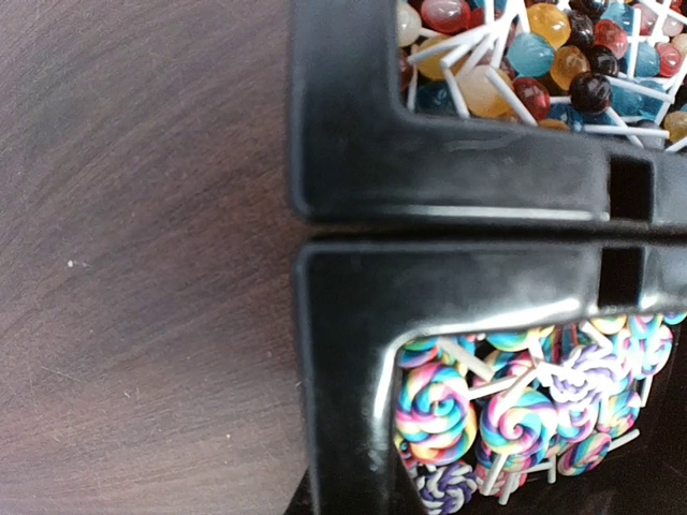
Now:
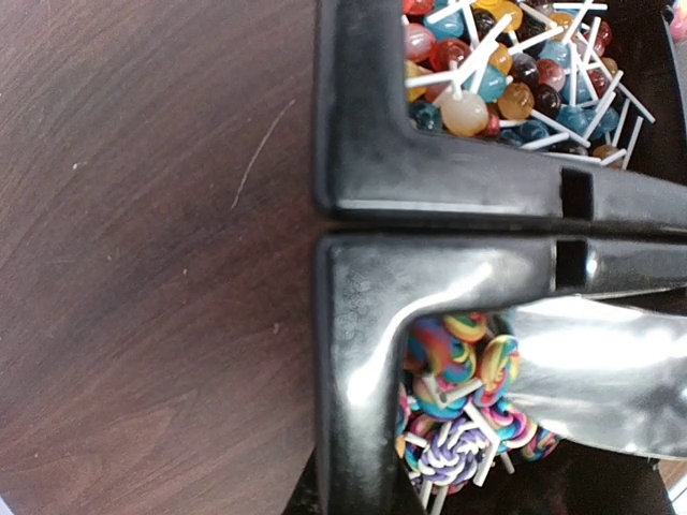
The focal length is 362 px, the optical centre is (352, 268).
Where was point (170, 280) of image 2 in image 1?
[208, 440]
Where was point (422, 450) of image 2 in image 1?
out of view
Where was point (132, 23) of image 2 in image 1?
[151, 49]
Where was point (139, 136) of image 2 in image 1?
[160, 254]
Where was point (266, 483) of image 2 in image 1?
out of view
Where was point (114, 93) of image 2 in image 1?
[121, 170]
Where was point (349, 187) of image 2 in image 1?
moved
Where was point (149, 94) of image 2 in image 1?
[175, 190]
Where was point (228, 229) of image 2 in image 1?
[288, 407]
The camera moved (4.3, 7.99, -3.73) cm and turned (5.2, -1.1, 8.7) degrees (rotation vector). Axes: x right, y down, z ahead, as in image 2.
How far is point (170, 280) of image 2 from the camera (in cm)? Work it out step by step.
In image 1: (208, 440)
Lens distortion: too large to triangulate
Depth by eye ≈ 15.4 cm
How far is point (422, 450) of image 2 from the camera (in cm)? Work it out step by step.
In image 1: out of view, so can't triangulate
Depth by eye ≈ 11.0 cm
